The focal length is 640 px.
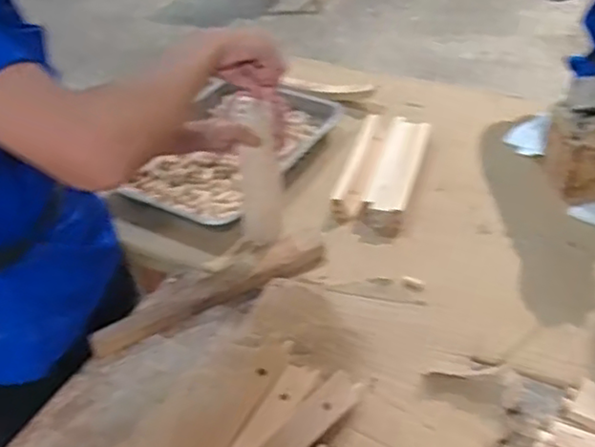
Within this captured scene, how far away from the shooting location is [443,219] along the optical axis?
1.01 m

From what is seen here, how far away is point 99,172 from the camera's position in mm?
585

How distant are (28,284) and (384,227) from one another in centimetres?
50.9

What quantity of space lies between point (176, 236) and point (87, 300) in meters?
0.19

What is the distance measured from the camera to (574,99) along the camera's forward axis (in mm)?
984

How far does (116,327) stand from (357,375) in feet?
1.10

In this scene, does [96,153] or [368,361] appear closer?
[96,153]

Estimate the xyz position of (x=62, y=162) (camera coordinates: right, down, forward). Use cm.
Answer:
(-19.9, -5.2, 56.9)

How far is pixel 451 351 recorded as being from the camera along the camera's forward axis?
32.77 inches

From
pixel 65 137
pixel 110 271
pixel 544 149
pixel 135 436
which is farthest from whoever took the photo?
pixel 544 149

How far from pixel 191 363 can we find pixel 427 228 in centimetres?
41.1

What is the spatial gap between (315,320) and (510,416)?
28.3 cm

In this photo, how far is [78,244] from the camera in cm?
90.5

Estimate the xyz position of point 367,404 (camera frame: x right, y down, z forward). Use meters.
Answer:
(0.084, 0.216, 0.760)

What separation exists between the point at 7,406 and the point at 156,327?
0.24m

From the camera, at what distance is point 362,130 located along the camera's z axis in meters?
1.18

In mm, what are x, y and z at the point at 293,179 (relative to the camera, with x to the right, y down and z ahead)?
(-6, -81, 1162)

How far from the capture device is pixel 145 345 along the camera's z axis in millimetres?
890

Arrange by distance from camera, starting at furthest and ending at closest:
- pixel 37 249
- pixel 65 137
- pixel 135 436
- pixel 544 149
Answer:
pixel 544 149 > pixel 37 249 > pixel 135 436 > pixel 65 137

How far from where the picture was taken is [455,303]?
2.915 ft

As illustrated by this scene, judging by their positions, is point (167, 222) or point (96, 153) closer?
point (96, 153)

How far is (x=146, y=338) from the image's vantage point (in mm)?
896

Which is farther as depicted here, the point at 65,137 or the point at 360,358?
the point at 360,358
